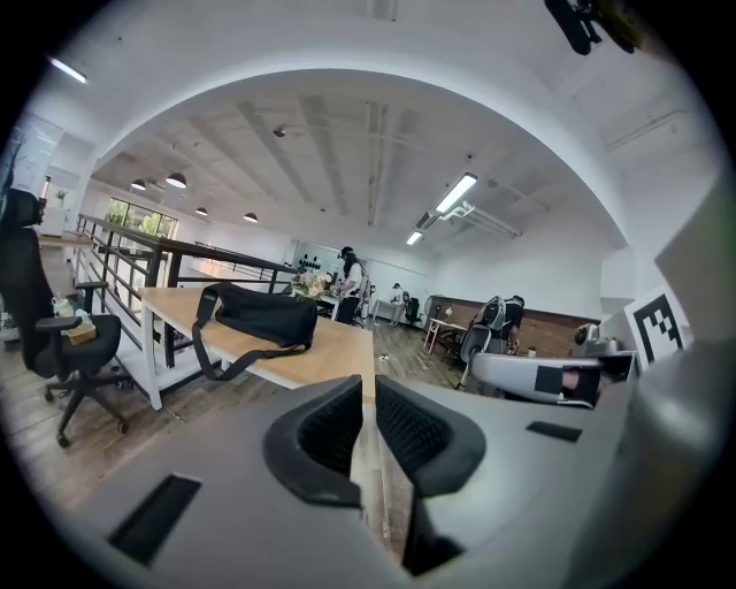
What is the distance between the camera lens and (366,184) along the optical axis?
3987 millimetres

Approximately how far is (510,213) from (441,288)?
3.004m

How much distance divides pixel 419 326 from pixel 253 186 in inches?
297.83

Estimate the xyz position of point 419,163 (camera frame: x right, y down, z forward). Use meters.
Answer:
(0.925, -2.343, 2.674)

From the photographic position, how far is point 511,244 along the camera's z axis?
2712mm

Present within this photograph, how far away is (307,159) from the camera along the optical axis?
11.266 ft

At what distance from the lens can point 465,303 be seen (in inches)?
151.62

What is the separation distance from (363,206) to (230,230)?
5067mm

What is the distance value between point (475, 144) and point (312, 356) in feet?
10.338

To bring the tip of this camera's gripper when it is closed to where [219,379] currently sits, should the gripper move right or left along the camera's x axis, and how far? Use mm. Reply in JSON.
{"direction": "left", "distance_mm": 475}

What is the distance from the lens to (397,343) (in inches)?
156.16

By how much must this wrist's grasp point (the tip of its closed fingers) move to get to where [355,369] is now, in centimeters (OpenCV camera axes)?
(-5.2, 22.3, 47.4)

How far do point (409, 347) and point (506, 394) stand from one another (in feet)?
13.053

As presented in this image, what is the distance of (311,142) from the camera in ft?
9.267

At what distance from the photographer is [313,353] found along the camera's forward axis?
2.013 ft

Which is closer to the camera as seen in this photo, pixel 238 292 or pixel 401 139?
pixel 238 292

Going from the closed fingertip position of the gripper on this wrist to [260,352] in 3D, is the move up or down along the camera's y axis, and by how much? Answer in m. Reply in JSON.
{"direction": "down", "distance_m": 0.132}

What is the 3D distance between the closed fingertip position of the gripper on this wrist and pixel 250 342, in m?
0.604

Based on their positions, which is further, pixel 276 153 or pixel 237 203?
pixel 237 203

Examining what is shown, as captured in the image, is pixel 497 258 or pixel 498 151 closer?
pixel 498 151

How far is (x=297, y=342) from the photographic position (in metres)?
0.612

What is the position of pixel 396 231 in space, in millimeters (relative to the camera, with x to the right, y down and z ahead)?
(989, -2158, 5947)

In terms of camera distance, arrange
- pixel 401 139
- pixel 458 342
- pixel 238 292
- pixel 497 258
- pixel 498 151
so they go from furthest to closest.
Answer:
pixel 458 342 > pixel 497 258 > pixel 401 139 > pixel 498 151 > pixel 238 292

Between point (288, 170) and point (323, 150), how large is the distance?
159.3 centimetres

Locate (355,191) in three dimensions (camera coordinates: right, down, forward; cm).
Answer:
(-34.9, -282.1, 444.7)

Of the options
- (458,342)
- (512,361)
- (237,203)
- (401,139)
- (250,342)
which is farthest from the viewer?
(237,203)

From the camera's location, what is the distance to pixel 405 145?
7.684 ft
